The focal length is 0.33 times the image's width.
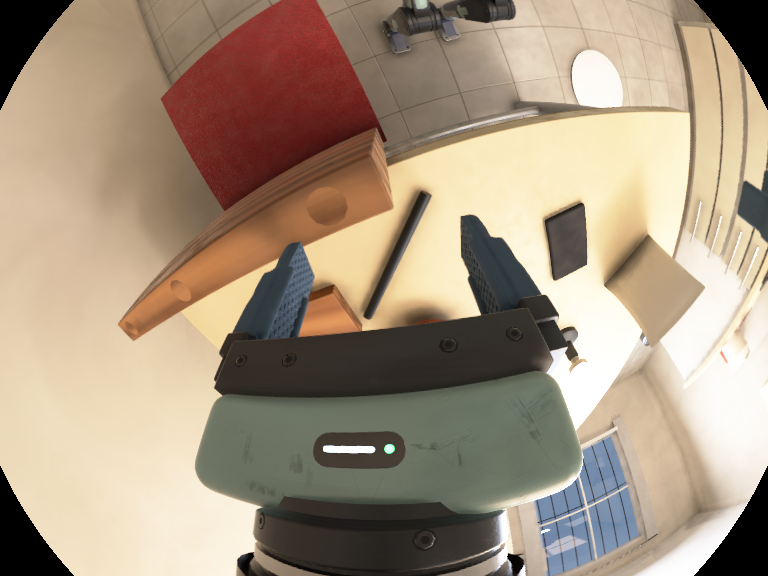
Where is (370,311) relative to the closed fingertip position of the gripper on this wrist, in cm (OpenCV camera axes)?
(-2.0, 6.2, 25.0)

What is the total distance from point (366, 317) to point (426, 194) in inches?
8.53

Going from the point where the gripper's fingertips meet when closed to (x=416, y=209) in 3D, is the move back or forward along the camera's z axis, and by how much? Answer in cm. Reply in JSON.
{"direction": "forward", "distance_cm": 14.8}

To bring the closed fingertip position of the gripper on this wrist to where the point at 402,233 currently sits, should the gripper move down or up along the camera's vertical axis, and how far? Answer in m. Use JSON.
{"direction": "up", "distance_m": 0.045}

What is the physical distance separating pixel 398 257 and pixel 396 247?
0.047 feet

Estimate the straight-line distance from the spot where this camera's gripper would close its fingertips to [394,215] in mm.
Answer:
182

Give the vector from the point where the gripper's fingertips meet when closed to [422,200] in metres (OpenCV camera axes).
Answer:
(0.047, -0.080, 0.140)

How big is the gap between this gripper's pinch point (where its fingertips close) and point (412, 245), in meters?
0.20

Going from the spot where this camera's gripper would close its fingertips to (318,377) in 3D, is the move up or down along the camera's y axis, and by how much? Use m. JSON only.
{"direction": "down", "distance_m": 0.047}

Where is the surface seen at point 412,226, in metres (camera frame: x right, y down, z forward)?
(0.036, -0.077, 0.312)

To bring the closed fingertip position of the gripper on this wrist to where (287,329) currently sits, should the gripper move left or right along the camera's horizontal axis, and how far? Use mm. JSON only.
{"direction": "left", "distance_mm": 46}

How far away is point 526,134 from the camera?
0.24 meters

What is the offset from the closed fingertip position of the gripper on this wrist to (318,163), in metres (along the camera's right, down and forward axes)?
(-0.069, -0.109, 0.094)

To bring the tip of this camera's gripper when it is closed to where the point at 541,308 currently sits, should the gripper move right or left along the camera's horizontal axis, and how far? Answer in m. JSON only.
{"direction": "right", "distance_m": 0.053}

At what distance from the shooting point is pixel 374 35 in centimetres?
60.5

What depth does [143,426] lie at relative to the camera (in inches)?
14.10

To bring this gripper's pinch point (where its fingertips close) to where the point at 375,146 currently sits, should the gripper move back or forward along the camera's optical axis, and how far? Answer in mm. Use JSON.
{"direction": "forward", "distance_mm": 57}

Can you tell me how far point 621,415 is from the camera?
223.5 centimetres

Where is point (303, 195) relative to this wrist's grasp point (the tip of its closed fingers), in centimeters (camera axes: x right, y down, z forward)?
(-5.1, -3.5, 0.1)
